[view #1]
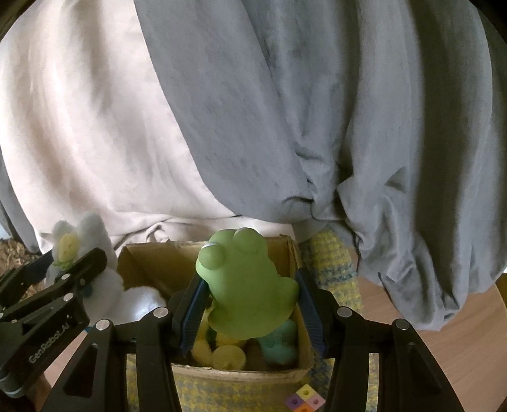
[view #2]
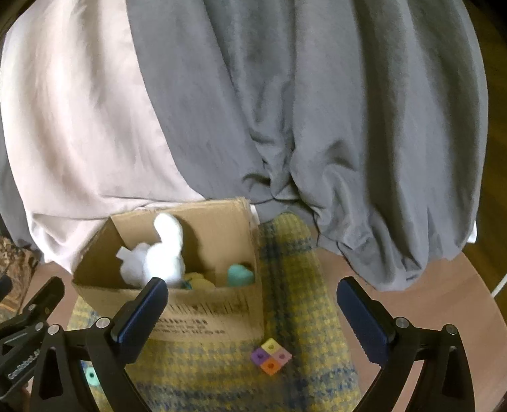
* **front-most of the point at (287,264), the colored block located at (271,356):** The colored block located at (271,356)
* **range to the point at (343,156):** 341 mm
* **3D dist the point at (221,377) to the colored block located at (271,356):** 76 mm
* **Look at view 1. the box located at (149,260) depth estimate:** 262 mm
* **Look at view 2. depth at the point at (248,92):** 297 mm
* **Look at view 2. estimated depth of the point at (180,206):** 290 mm
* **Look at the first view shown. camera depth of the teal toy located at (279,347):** 202 mm
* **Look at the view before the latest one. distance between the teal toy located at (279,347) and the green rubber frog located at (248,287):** 172 mm
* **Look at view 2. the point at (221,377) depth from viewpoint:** 202 mm
